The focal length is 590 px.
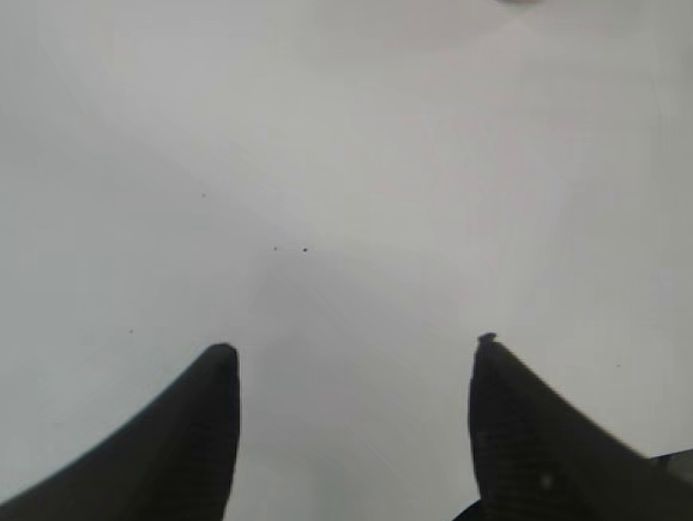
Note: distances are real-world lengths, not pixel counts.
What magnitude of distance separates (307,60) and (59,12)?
3.76 inches

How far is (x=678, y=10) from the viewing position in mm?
267

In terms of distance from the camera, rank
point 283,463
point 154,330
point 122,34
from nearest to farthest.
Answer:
point 122,34
point 154,330
point 283,463

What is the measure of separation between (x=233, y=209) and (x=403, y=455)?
139mm

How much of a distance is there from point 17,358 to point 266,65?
6.11 inches

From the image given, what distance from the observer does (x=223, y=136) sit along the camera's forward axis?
0.24 metres

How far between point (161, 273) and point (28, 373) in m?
0.07

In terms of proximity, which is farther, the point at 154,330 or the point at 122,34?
the point at 154,330

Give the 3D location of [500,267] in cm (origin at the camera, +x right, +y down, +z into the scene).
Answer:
(7.1, 0.3, 27.4)

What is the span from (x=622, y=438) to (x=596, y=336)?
2.27 inches

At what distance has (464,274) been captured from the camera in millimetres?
272

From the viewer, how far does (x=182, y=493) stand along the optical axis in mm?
86

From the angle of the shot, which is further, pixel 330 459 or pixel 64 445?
pixel 330 459

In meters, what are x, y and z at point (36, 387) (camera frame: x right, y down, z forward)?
(-0.126, 0.051, 0.245)

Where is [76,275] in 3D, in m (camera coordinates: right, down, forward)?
(-0.109, 0.006, 0.240)

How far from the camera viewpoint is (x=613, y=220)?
0.921 ft

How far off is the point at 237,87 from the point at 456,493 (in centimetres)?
21.3

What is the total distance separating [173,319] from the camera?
250 mm

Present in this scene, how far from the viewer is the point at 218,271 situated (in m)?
0.25

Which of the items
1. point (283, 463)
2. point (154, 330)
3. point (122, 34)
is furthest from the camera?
point (283, 463)

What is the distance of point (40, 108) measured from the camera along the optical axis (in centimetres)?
22.6

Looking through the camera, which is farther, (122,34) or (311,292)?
(311,292)

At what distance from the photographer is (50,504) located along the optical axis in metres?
0.07
